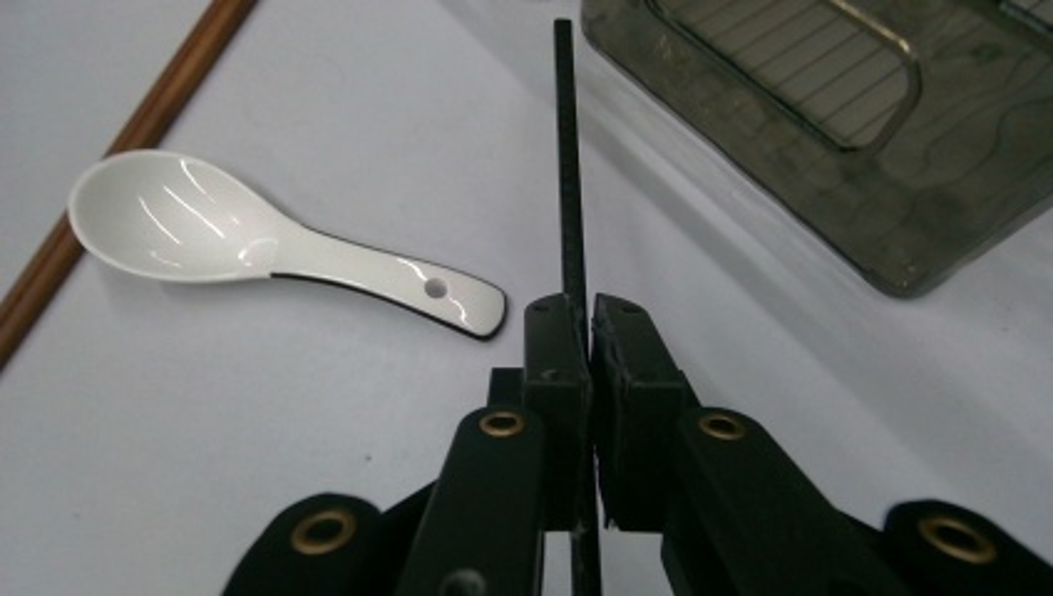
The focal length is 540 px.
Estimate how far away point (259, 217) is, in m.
0.164
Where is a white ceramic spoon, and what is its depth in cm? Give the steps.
Pixel: (252, 242)
Endpoints: (71, 197), (480, 279)
Size in the image = √((480 - 71)² + (279 - 197)²) = 417 px
True size ≈ 12.4 cm
Depth = focal length · true size / size in the image = 540 · 12.4 / 417 = 16.1 cm
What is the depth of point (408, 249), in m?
0.171
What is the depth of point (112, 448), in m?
0.150
